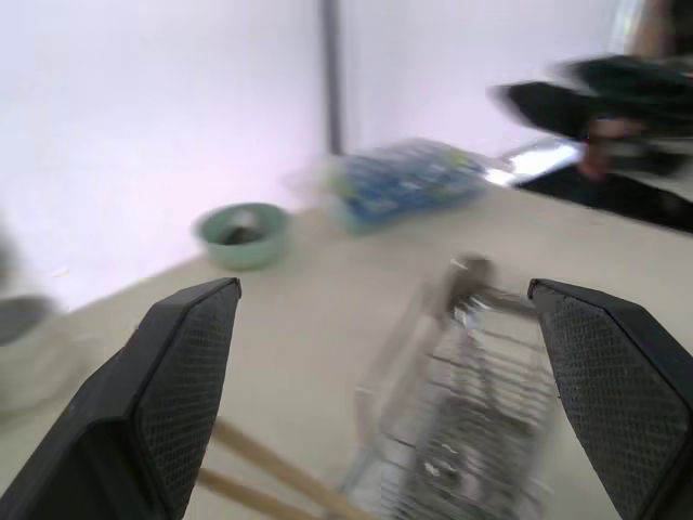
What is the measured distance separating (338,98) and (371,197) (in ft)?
0.722

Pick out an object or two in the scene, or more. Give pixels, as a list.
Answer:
- basket [476,374]

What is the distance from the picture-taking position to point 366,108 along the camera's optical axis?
826 mm

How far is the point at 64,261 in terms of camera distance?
0.563 meters

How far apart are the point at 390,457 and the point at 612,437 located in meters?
0.306

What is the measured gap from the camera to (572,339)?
0.282 ft

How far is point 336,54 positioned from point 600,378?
2.587 feet

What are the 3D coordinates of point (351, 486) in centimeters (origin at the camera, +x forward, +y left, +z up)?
(31.9, -0.4, -17.1)

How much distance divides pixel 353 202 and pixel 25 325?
1.544 ft

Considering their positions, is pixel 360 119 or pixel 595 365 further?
pixel 360 119

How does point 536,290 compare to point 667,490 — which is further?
point 536,290

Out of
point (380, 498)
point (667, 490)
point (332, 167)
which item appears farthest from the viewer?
point (332, 167)

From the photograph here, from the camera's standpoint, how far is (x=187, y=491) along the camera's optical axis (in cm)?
7.0

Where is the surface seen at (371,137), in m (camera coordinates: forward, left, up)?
(0.858, -0.051, 0.248)

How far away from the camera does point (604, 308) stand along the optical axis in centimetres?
7.7

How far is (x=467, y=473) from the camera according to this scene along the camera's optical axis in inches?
12.82

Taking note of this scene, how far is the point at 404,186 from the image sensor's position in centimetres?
73.2

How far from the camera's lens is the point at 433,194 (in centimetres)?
74.7
